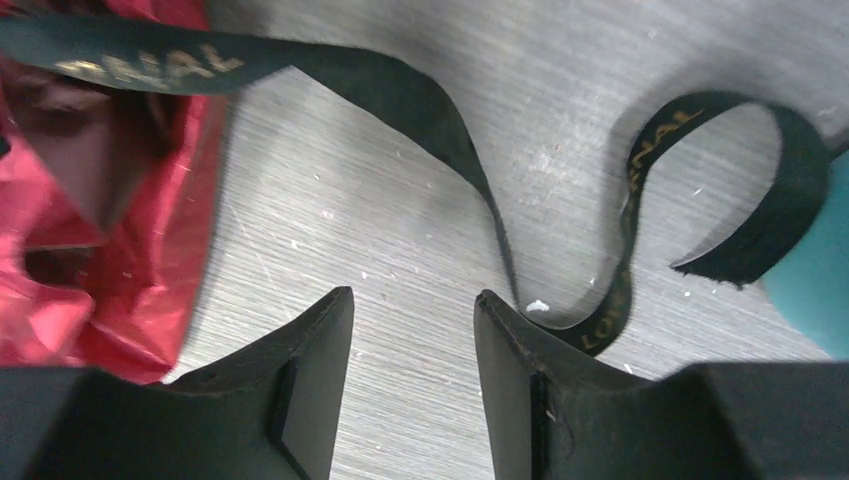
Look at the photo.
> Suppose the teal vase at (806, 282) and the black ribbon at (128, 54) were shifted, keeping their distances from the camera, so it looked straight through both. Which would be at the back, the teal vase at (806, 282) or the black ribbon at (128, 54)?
The teal vase.
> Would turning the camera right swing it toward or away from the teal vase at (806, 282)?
Toward.
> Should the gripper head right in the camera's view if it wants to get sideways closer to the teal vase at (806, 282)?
Yes.
